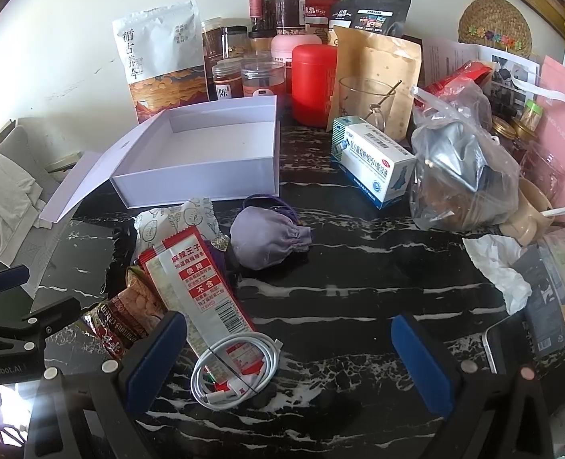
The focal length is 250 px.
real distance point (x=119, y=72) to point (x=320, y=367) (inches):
33.7
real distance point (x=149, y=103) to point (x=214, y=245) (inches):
15.8
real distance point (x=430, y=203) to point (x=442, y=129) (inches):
3.4
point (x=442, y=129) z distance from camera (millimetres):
199
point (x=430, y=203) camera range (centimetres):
24.5
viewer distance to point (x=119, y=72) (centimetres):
50.6
